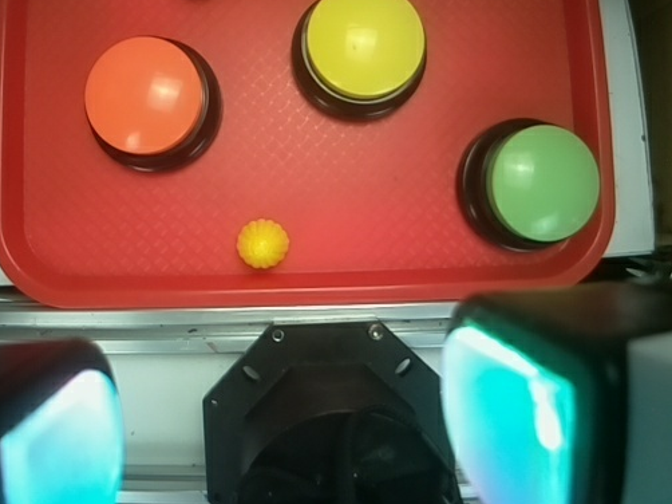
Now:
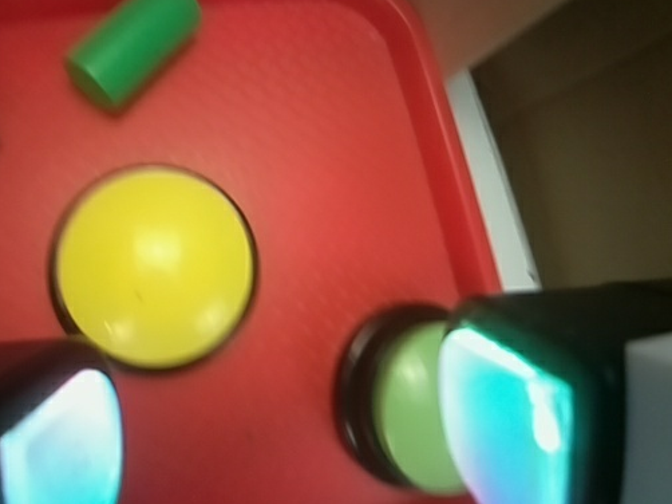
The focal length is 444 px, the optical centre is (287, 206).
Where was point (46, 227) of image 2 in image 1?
[292, 19]
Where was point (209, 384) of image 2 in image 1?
[374, 139]
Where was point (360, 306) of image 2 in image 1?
[491, 118]
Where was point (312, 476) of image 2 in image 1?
[430, 221]
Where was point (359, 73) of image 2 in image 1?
out of view
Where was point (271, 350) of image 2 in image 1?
[419, 129]
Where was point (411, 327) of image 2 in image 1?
[526, 128]
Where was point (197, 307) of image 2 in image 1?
[383, 67]
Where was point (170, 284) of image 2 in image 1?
[370, 50]
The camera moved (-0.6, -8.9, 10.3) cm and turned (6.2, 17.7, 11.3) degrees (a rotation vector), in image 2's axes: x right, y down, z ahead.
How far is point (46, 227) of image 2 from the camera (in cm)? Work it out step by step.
Same point in image 1: (292, 19)
Lens distortion: small
Without the rotation = (292, 19) rotated by (-6.2, -17.7, -11.3) degrees = (120, 81)
Shift in y = 81 − 227 = -146 px
Pixels from centre = 81 − 206 = -125 px
Depth = (focal length × move down − pixels from centre × move ahead) ÷ shift = (444 × (-8.9) − (-125) × 10.3) ÷ (-146) = (-3951.6 − (-1287.5)) ÷ (-146) = -2664.1 ÷ (-146) = 18.2 cm
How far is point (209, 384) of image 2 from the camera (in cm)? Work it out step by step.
Same point in image 1: (374, 139)
Lens distortion: small
Without the rotation = (374, 139) rotated by (-6.2, -17.7, -11.3) degrees = (226, 186)
Shift in y = 186 − 384 = -198 px
Pixels from centre = 186 − 206 = -20 px
Depth = (focal length × move down − pixels from centre × move ahead) ÷ shift = (444 × (-8.9) − (-20) × 10.3) ÷ (-198) = (-3951.6 − (-206)) ÷ (-198) = -3745.6 ÷ (-198) = 18.9 cm
